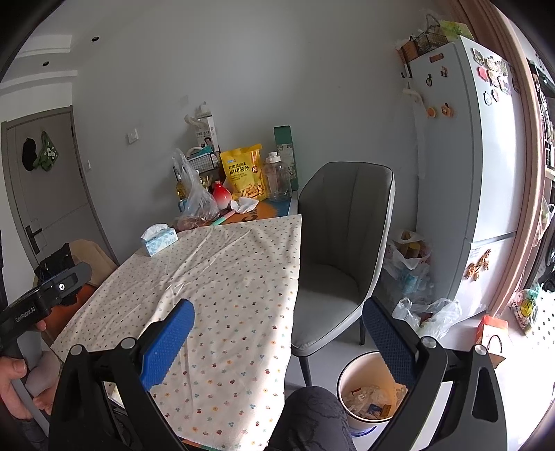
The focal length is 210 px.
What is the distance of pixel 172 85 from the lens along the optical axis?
96.6 cm

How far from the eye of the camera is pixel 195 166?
105.9 centimetres

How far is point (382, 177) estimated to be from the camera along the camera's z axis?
2.179 feet

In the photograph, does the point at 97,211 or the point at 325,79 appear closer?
the point at 325,79

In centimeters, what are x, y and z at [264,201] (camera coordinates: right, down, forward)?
(-6.6, -18.0, 103.9)

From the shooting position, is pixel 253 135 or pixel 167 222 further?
pixel 167 222

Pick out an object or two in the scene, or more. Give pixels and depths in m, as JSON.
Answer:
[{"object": "dotted cloth", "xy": [236, 277], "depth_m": 0.507}]

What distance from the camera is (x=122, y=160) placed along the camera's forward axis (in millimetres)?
1237

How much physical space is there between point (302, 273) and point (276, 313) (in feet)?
1.920

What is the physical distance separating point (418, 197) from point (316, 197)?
2.281ft

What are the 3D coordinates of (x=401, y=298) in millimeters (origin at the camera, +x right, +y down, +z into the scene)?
(676, 333, 995)

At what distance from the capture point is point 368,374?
1.937 feet

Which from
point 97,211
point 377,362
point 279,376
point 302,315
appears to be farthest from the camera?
point 97,211

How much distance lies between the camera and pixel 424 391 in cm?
4.0

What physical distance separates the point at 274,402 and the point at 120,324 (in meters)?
0.420

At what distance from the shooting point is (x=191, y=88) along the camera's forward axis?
976 mm

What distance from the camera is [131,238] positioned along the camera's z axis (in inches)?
61.07

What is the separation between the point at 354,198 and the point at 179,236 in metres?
0.725
